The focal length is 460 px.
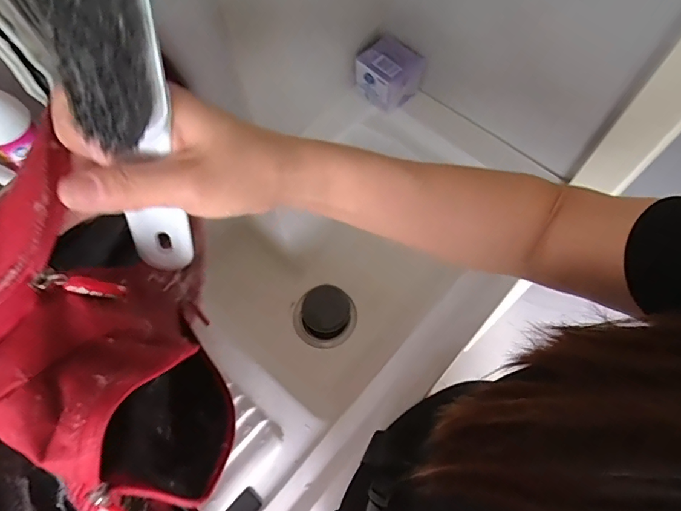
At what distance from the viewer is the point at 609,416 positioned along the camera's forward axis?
0.616ft

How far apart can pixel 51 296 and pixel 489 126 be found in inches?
24.23

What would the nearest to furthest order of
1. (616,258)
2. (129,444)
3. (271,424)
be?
(129,444)
(616,258)
(271,424)

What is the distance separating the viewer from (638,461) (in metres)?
0.17

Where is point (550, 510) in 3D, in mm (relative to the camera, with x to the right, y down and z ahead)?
(85, 102, 185)

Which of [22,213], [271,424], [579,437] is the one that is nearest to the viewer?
[579,437]

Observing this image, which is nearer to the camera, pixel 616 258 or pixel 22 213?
pixel 22 213

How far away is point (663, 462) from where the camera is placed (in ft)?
0.53

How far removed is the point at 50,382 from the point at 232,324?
0.51 metres

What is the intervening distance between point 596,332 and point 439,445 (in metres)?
0.11

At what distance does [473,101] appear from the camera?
2.184 feet

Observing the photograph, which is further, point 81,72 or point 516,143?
point 516,143

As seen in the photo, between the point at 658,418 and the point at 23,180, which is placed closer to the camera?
the point at 658,418

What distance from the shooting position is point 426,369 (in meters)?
0.54

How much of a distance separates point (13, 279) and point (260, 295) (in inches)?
22.83

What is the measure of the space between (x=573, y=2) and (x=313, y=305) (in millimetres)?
561

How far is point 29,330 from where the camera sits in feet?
0.73

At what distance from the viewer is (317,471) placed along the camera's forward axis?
52.1 cm

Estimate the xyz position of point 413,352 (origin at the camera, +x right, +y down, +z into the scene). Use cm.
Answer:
(8.7, 11.5, 54.3)

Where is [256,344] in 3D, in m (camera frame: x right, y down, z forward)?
(-0.134, 0.142, 0.732)

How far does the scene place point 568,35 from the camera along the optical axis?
495 millimetres

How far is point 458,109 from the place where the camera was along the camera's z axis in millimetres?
690
